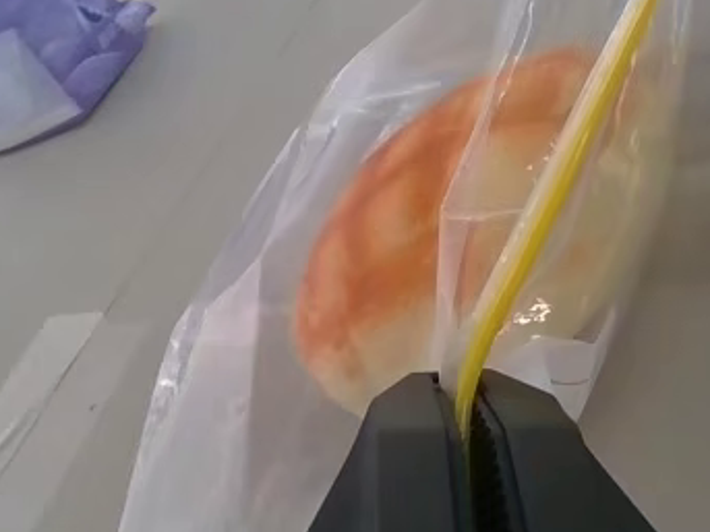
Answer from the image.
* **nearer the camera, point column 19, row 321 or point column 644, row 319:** Point column 644, row 319
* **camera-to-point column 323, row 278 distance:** 182 millimetres
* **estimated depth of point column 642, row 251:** 189 millimetres
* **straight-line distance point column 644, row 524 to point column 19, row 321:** 289 millimetres
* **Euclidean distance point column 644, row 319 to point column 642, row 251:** 22 millimetres
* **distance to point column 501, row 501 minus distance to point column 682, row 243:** -117 millimetres
